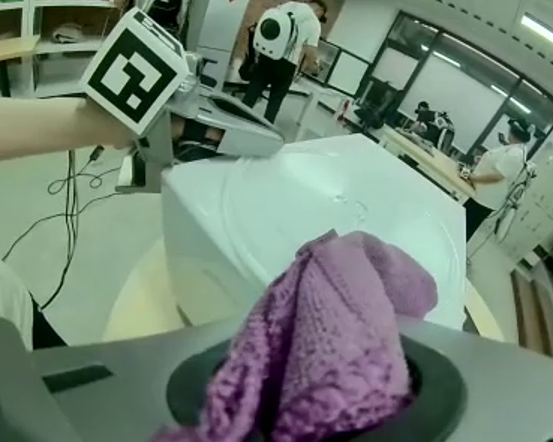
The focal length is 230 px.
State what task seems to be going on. Handling a piece of fabric with grippers
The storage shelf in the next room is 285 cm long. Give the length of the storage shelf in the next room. 285 cm
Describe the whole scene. A gripper in the foreground holds a bunched purple knitted cloth in front of a glossy white, box-like object. At the upper left, an arm is next to another gripper-like device with a black-and-white marker cube on it. Several people, some wearing white packs on their backs, are in the bright room behind.
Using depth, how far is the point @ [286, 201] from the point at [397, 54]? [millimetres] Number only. 4946
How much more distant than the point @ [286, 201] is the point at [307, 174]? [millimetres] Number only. 49
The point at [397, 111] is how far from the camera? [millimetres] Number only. 3743
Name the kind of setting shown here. An indoor lab or workshop
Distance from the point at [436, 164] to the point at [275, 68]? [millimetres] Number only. 1938
